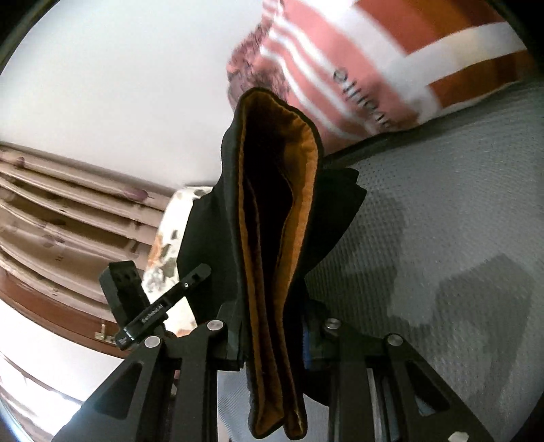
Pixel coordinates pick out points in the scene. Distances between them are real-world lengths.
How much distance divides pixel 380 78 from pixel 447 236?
4.52 inches

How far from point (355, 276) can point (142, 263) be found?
0.992 meters

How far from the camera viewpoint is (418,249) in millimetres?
124

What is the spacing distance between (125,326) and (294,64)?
1.122 feet

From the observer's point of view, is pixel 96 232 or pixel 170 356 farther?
pixel 96 232

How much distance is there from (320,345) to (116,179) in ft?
3.757

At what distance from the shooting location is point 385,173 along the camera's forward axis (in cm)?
16.6

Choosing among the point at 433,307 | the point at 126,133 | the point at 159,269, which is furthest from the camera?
the point at 159,269

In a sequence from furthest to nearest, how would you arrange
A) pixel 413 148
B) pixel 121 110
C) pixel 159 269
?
1. pixel 159 269
2. pixel 121 110
3. pixel 413 148

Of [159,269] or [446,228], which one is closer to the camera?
[446,228]

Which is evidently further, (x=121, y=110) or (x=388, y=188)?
(x=121, y=110)

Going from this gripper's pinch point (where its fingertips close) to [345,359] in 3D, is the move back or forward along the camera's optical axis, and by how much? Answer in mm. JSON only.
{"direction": "back", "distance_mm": 70}

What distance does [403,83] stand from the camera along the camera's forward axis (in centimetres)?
8.9

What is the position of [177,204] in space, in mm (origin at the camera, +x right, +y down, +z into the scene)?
(-367, -101, 764)

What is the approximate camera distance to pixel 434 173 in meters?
0.121

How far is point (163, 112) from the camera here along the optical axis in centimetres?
42.1

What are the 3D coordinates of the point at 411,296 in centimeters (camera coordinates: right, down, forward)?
(10.0, 4.7, 11.8)

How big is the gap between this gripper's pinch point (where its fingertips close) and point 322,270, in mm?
97

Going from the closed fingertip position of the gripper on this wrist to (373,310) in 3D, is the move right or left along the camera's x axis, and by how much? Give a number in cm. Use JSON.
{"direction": "right", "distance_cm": 7.9}

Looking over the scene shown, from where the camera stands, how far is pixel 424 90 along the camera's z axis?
0.085 m

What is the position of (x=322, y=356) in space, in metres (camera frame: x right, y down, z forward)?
(0.019, 0.047, 0.066)

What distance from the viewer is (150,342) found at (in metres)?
0.063

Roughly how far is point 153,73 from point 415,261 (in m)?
0.525

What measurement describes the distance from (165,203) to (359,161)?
965 millimetres

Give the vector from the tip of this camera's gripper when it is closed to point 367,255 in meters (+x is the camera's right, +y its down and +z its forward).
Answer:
(0.082, -0.015, 0.036)

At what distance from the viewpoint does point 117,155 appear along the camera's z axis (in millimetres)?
663

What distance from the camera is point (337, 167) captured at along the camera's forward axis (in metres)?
0.231
